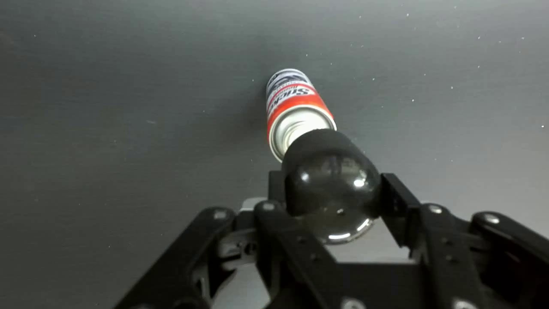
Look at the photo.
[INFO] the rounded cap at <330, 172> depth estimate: 15.2 centimeters
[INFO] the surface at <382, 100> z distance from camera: 37.3 centimeters
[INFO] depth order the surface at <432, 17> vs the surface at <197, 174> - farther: the surface at <197, 174>
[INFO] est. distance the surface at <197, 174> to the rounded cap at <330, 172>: 28.6 centimeters
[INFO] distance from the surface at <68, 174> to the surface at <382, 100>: 40.1 centimeters
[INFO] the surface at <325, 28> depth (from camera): 33.7 centimeters
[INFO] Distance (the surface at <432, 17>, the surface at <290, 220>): 32.7 centimeters
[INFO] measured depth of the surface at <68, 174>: 40.0 centimeters
